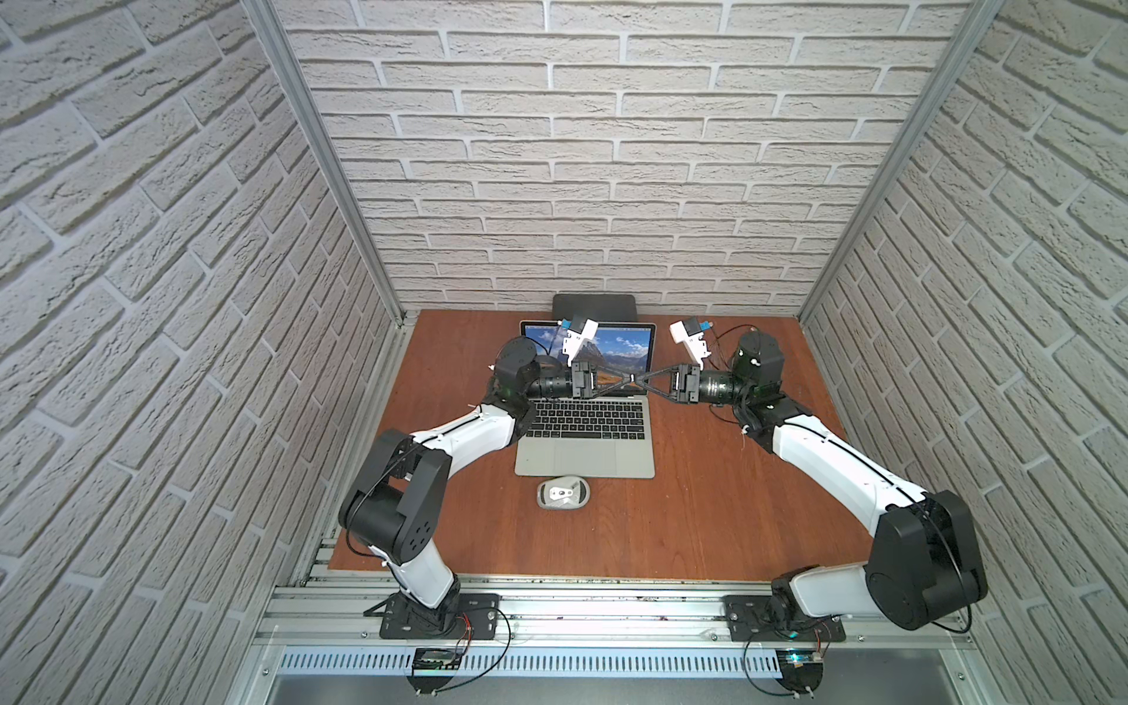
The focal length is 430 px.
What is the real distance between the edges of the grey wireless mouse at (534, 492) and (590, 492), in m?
0.113
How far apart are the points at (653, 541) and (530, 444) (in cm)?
33.2
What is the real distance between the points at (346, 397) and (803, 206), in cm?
117.4
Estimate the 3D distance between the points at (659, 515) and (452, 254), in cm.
81.0
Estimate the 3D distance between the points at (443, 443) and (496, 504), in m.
0.418
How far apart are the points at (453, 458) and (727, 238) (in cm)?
88.6
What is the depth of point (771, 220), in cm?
103.5
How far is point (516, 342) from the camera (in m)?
0.675
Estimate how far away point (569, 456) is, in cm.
94.4
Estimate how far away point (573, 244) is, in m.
1.092
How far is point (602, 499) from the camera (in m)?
0.898
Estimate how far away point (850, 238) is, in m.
1.028
